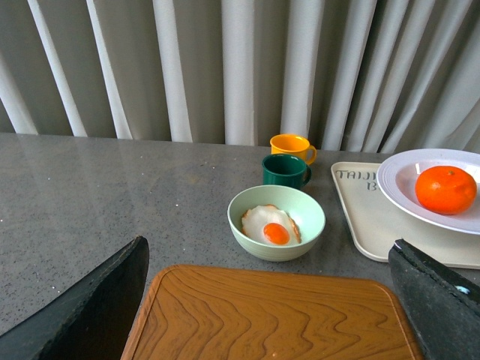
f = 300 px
Where does the orange at x=445, y=189 sit, left or right, with respect to the gripper? Answer: Right
How far to go forward till I'm level with the orange at x=445, y=189? Answer: About 28.0 cm
